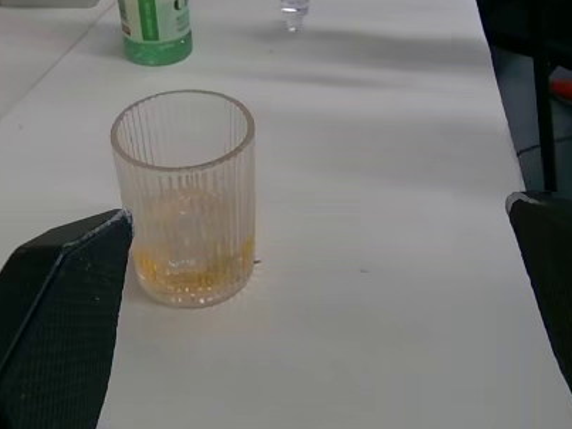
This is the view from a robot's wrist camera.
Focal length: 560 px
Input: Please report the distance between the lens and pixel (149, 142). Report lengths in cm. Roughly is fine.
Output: 28 cm
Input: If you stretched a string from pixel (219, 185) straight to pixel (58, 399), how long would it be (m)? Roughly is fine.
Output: 0.19 m
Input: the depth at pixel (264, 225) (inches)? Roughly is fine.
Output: 14 in
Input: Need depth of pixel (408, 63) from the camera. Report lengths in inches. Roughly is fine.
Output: 20 in
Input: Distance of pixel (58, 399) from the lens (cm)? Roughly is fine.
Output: 7 cm
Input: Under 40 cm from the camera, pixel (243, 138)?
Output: Yep
